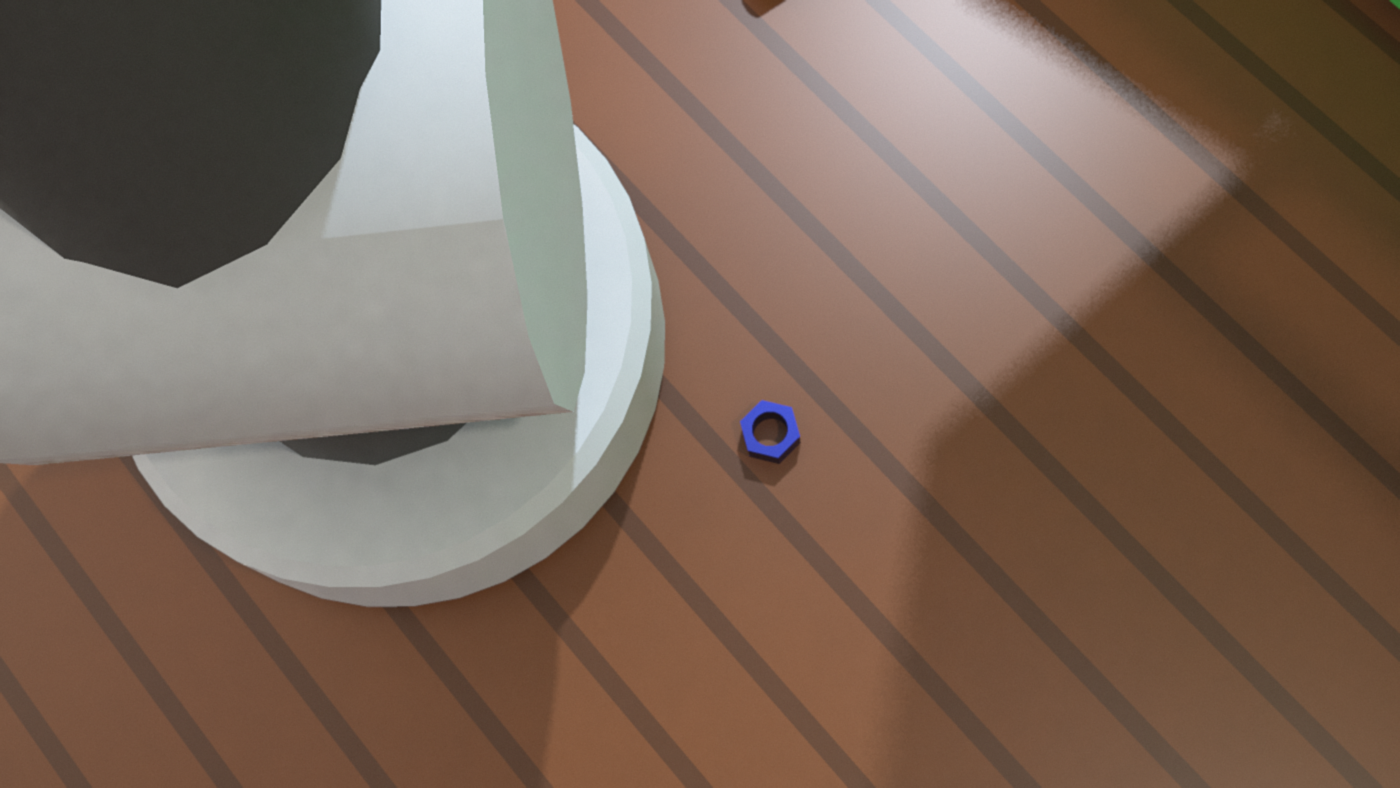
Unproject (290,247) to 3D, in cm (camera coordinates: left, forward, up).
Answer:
(6.5, 24.6, 2.3)

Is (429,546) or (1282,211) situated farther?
(1282,211)

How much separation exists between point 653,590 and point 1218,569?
0.131m

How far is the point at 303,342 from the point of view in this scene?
0.256 m

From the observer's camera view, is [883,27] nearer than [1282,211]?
No

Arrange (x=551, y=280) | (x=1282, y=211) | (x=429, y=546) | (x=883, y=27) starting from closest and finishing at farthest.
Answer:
(x=551, y=280) < (x=429, y=546) < (x=1282, y=211) < (x=883, y=27)

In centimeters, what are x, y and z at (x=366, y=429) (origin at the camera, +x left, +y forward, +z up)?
(6.3, 29.2, -0.7)

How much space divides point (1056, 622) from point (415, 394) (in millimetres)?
167

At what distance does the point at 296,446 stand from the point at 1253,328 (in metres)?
0.226

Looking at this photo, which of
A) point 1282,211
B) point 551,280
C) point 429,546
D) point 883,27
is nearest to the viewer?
point 551,280

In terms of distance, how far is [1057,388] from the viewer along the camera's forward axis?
1.225ft

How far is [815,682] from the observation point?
359mm

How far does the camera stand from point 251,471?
0.350 metres

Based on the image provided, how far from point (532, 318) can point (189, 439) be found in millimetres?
69

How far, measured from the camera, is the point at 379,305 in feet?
0.826

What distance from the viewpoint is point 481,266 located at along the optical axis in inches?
9.75

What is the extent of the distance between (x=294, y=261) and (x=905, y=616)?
0.176 metres

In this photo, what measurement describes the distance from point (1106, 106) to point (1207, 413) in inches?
3.28

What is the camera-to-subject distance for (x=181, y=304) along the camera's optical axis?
0.252m

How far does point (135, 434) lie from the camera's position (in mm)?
276

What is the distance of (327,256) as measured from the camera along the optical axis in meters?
0.247

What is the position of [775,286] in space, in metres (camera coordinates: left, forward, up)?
(-0.019, 0.388, 0.027)
